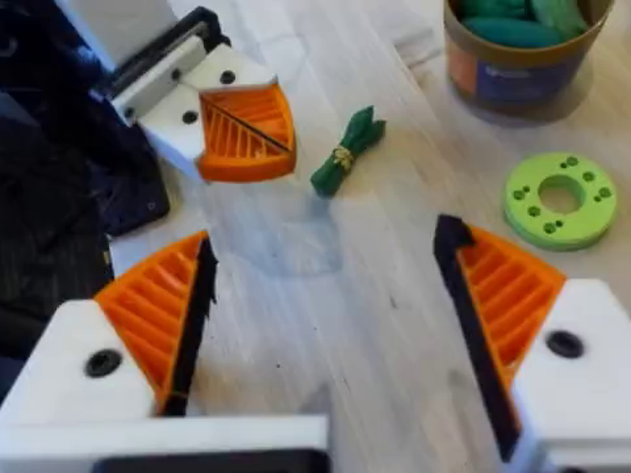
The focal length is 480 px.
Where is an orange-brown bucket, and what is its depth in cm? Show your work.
Position in the image: (502, 76)
Edge pixels: (447, 53), (585, 53)
Span in the image = 585 - 447 = 138 px
Physical span ≈ 11.8 cm
Distance from the camera = focal length × physical span / span in the image = 480 × 11.8 / 138 = 41.0 cm
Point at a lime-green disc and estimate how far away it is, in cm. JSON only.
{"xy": [558, 231], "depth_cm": 41.0}
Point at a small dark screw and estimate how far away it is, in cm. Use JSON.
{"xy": [228, 76], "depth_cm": 33.0}
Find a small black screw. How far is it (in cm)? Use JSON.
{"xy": [564, 342], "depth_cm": 12.2}
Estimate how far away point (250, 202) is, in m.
0.499
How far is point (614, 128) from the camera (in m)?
0.470
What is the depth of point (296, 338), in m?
0.424
